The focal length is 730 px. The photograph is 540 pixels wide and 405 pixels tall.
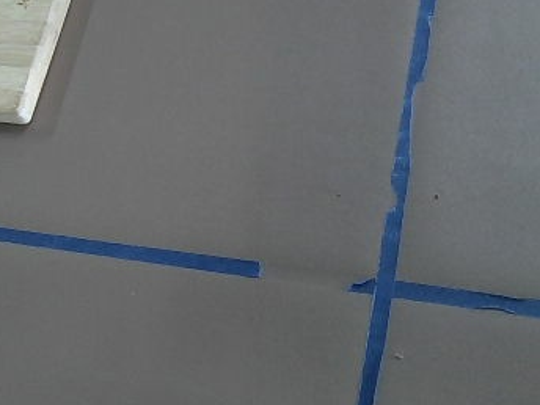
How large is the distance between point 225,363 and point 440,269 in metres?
0.13

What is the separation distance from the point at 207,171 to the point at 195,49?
0.308ft

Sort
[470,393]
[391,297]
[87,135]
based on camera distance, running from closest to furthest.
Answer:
[470,393] → [391,297] → [87,135]

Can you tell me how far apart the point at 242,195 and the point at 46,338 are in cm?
15.1

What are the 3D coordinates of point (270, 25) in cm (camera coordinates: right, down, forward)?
(0.0, -11.8, 49.5)

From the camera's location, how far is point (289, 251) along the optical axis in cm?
43.1

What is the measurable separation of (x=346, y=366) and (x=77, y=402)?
0.16 m

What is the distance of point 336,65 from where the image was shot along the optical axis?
474 millimetres

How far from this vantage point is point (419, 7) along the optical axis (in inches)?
18.86

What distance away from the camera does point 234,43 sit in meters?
0.49

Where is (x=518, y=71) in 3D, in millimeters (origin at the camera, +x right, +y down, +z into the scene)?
(146, -77, 450)

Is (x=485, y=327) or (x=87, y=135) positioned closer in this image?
(x=485, y=327)

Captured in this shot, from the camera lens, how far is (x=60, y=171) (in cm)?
48.1

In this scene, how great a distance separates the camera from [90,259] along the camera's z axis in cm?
45.2

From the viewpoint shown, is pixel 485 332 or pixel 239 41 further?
pixel 239 41

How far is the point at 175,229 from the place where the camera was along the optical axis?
450mm

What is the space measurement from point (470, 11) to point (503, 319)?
19.5cm

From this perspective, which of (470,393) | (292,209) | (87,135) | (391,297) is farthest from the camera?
(87,135)

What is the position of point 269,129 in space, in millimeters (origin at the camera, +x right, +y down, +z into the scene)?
(-1, -46, 465)

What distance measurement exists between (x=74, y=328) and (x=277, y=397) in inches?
5.22

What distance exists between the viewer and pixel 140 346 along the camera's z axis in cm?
42.5

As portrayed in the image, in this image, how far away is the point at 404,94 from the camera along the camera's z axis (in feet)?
1.50

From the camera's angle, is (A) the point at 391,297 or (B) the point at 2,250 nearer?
(A) the point at 391,297
